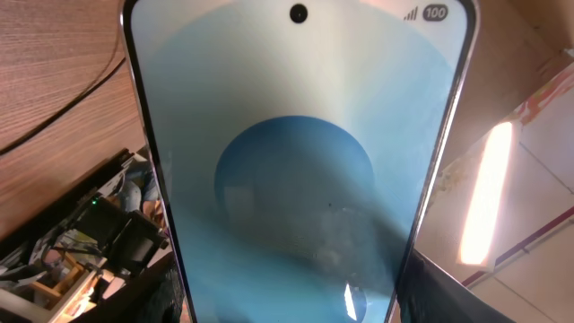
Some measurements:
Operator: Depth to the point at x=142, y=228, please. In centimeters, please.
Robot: about 47.3 centimeters
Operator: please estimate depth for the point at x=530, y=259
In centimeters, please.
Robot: about 211.8 centimeters
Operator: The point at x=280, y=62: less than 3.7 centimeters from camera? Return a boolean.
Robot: false
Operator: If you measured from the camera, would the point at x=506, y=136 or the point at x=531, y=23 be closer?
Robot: the point at x=531, y=23
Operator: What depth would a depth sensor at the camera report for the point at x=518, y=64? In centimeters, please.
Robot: about 78.8 centimeters
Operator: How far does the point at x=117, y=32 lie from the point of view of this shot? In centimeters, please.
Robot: about 28.4 centimeters
